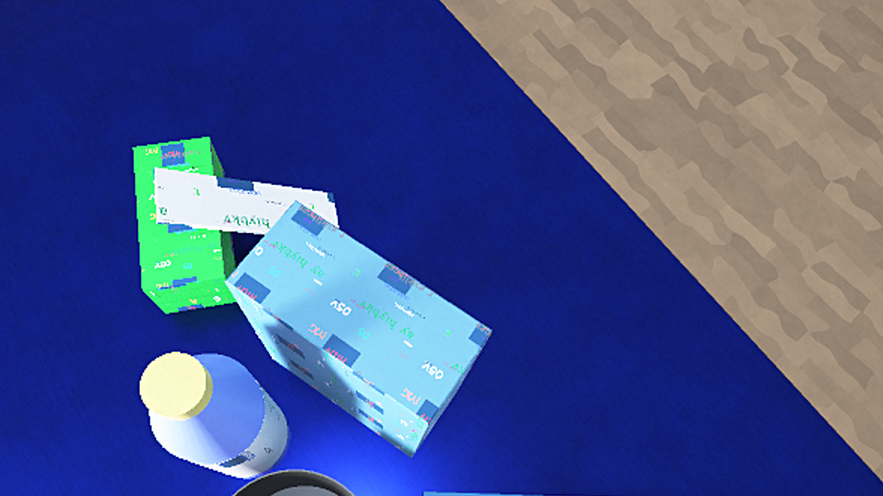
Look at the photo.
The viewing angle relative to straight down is 25 deg.
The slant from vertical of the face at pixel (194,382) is 90 deg.
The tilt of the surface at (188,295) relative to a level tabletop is 90 deg.
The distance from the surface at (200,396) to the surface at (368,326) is 9.0 centimetres.
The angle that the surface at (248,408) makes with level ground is 66 deg.
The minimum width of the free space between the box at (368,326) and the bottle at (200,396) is 2.7 centimetres.
